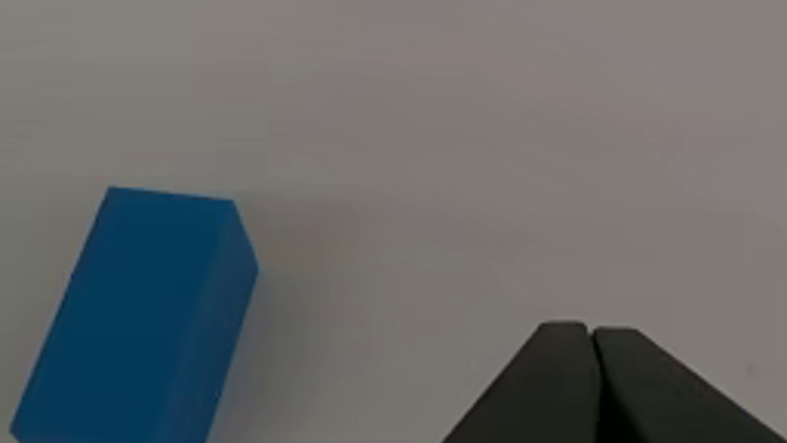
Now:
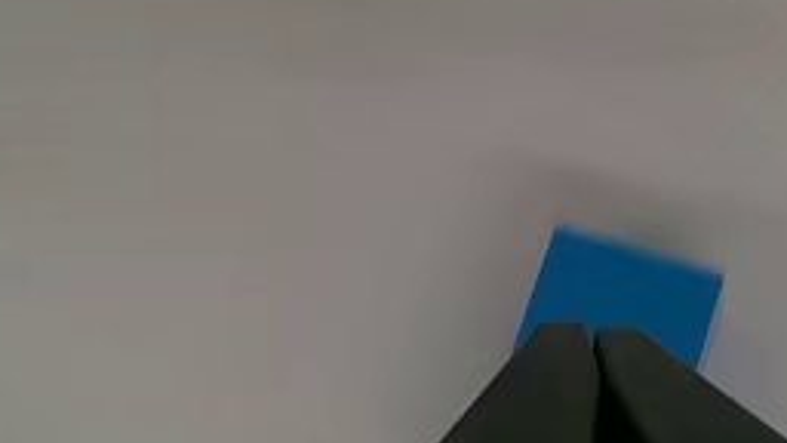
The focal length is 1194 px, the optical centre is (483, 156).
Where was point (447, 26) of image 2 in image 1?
[44, 109]
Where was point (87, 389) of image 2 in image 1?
out of view
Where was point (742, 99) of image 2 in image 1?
[272, 130]
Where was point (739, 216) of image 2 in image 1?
[271, 208]
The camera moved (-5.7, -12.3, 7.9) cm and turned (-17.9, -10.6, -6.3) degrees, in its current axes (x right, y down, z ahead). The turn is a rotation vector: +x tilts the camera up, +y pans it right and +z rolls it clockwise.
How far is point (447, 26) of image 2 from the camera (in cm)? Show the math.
Match in image 1: (44, 109)
Lens distortion: small
With the camera's turn undone = (44, 109) rotated by (17.9, 10.6, 6.3) degrees = (290, -308)
Shift in y = -308 - 26 = -334 px
Pixels from centre = -308 - 156 = -464 px
Depth = (focal length · move down - pixels from centre · move ahead) / shift = (1194 · (-12.3) - (-464) · 7.9) / (-334) = (-14686.2 - (-3665.6)) / (-334) = -11020.6 / (-334) = 33.0 cm
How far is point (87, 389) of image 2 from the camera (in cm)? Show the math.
Match in image 1: out of view, so can't triangulate
Estimated depth ≈ 31.1 cm
